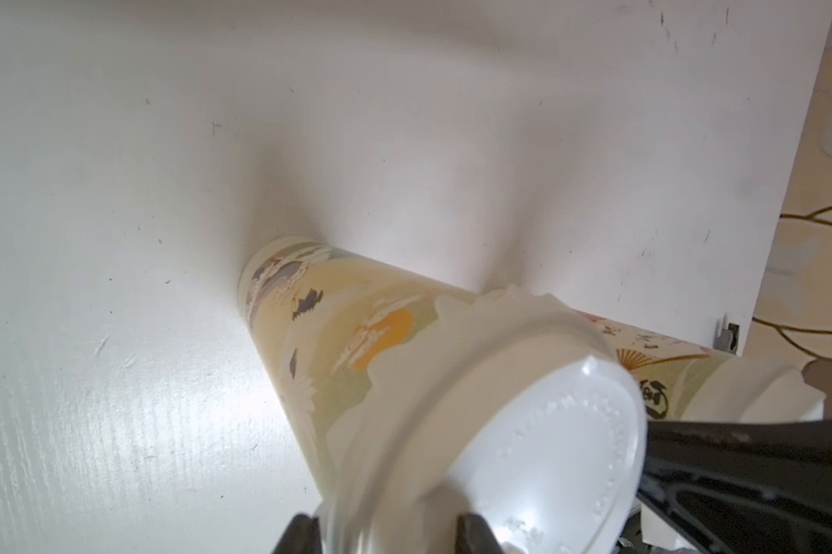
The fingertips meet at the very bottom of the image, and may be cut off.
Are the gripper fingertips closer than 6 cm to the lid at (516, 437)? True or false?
true
